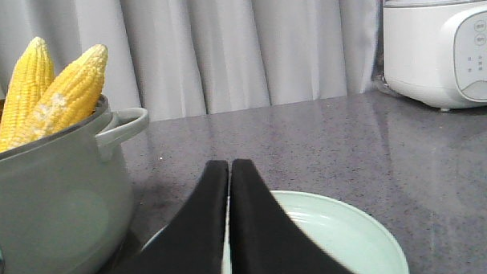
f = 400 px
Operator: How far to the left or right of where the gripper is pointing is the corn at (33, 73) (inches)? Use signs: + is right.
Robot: -7.9
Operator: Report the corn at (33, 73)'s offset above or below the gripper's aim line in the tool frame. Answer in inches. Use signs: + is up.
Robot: -2.4
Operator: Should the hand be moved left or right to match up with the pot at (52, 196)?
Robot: left
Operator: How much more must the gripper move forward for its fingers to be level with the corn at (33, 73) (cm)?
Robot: 30.3
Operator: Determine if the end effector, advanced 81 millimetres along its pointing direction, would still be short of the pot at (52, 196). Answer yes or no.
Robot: Yes
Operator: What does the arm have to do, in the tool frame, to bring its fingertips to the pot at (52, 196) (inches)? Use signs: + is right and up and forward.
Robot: [-4.8, -3.9, 5.5]
